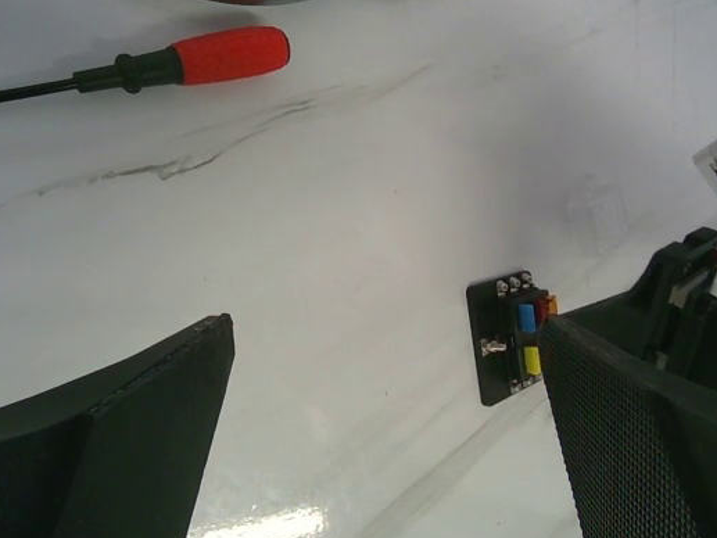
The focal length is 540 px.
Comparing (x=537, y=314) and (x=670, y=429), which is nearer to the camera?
(x=670, y=429)

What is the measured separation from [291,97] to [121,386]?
0.733 feet

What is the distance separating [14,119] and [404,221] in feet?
0.672

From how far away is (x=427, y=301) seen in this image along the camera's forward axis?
34.7cm

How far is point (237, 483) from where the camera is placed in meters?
0.267

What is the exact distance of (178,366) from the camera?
4.65 inches

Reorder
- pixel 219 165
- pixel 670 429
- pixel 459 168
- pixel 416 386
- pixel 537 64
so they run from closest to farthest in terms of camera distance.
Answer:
pixel 670 429, pixel 219 165, pixel 416 386, pixel 459 168, pixel 537 64

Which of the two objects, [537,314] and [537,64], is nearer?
[537,314]

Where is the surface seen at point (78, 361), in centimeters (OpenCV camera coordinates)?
(-11.4, 3.8, 22.7)

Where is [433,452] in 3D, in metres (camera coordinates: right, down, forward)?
(0.048, 0.117, 0.346)

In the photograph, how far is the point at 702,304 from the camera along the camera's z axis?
241 millimetres

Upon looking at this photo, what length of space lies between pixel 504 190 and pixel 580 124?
131 millimetres

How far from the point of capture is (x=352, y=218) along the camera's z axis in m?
0.313

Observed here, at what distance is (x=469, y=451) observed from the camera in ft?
1.203

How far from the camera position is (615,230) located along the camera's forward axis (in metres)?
0.495

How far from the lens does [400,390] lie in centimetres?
33.1

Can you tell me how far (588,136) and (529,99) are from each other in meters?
0.091

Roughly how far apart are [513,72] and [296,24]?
0.194 m

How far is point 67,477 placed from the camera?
0.266ft

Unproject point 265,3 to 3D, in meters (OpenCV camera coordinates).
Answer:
(-0.046, -0.131, 0.265)

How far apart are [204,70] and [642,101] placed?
47.7 centimetres

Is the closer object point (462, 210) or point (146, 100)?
point (146, 100)

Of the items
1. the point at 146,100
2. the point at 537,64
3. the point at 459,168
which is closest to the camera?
the point at 146,100
